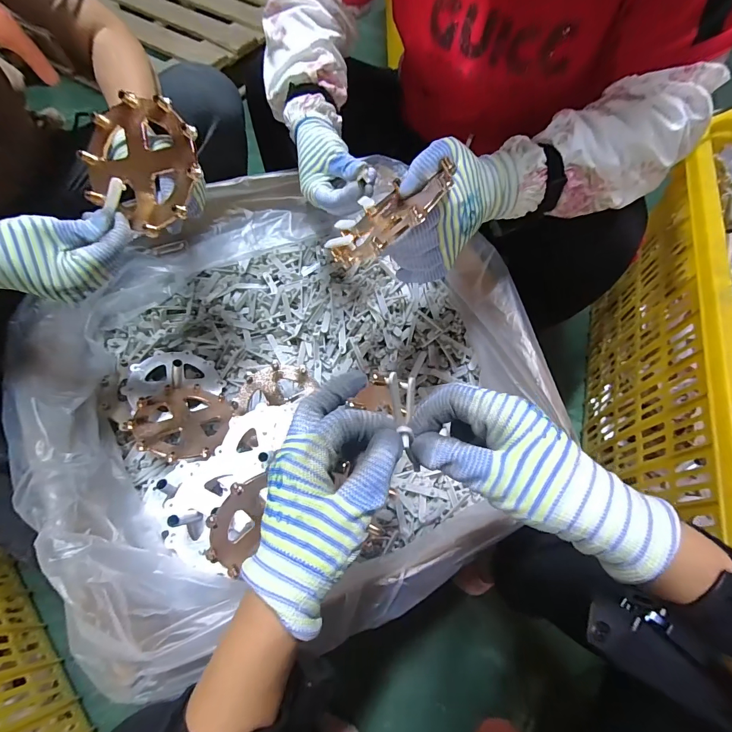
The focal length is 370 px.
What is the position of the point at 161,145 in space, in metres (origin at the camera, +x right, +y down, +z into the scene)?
(-0.214, -0.230, 0.385)

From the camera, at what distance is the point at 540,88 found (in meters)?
0.45

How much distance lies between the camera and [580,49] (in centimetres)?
40.9

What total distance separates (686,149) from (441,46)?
12.26 inches

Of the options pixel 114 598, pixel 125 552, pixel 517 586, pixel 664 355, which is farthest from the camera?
pixel 664 355

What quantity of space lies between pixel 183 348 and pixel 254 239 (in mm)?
221

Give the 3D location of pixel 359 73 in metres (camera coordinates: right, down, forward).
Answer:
(-0.011, -0.501, 0.631)

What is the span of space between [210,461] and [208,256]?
33.8cm

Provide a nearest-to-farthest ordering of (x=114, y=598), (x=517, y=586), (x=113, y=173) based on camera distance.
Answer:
1. (x=114, y=598)
2. (x=113, y=173)
3. (x=517, y=586)

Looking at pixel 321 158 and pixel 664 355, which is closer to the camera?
pixel 321 158

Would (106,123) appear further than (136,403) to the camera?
No

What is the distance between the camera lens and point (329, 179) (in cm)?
45.3

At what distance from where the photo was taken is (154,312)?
0.62 meters

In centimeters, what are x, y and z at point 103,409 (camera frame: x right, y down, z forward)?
(-36.9, 6.1, 51.7)

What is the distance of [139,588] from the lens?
343mm

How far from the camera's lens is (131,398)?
0.53 m

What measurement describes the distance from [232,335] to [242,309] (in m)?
0.05

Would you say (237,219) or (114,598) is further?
(237,219)

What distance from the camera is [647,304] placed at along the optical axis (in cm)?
64.6

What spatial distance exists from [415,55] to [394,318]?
361 mm

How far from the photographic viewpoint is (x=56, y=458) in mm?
396

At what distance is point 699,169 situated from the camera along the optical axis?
1.805ft

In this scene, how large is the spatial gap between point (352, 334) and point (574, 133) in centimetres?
36.4
